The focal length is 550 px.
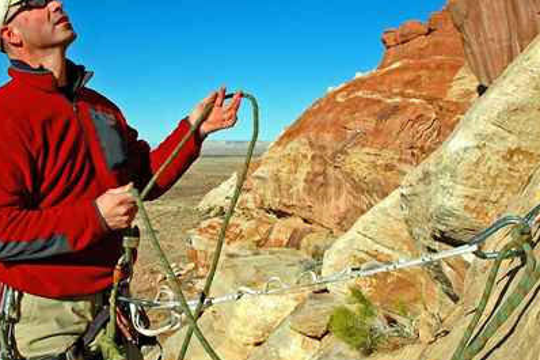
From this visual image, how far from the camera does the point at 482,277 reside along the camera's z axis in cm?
381

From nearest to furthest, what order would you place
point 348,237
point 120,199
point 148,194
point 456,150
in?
1. point 120,199
2. point 148,194
3. point 456,150
4. point 348,237

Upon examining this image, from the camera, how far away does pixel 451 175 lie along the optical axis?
6861 millimetres

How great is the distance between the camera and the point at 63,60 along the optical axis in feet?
9.55

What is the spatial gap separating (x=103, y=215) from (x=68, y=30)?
3.49ft

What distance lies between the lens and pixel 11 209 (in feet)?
8.15

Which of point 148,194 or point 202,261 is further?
point 202,261

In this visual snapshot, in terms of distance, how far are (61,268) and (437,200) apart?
530 centimetres

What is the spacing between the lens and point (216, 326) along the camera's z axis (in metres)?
11.2

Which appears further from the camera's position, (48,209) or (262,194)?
(262,194)

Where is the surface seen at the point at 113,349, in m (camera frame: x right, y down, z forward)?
(-0.83, 0.90, 2.86)

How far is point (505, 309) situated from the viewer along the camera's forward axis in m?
2.26

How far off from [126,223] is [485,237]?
67.1 inches

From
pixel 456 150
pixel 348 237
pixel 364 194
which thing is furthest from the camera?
pixel 364 194

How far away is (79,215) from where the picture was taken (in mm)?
2554

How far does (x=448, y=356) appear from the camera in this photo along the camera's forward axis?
303cm

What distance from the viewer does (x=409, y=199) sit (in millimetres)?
7690

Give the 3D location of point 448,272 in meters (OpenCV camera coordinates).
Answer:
(2.16, 1.12, 6.78)

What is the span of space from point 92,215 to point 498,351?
1.91m

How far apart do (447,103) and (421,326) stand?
249 inches

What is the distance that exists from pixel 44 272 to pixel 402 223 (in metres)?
7.72

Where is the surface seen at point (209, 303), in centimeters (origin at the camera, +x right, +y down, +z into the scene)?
(-38, 77, 339)

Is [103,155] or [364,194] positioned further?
[364,194]
